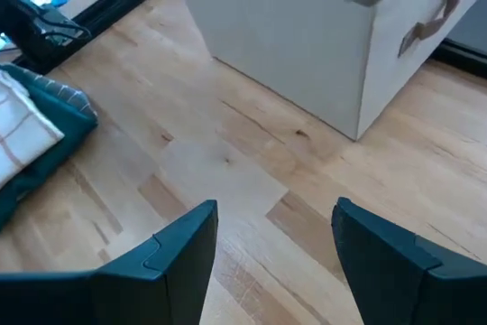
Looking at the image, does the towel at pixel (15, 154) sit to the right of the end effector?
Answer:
No.
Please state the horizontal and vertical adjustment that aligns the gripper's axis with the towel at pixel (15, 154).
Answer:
0.330m to the left; 0.071m down.
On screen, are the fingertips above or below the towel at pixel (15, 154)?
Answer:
Below.
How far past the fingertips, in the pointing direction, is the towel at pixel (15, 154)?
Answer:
0.274m.
